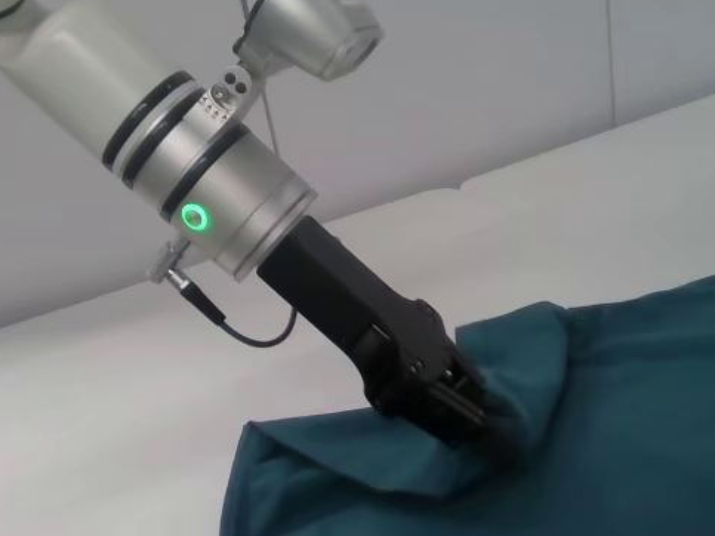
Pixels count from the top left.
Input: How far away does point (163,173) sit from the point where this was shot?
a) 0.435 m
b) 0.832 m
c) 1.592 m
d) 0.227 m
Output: a) 0.435 m
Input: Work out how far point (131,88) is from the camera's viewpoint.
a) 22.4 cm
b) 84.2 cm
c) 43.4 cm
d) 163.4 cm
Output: c) 43.4 cm
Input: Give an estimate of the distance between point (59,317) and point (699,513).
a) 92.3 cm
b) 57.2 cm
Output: b) 57.2 cm
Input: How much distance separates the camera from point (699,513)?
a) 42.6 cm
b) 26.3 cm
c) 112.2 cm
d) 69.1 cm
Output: a) 42.6 cm
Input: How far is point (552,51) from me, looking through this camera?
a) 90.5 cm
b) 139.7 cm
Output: a) 90.5 cm
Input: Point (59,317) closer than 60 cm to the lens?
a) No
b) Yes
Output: a) No
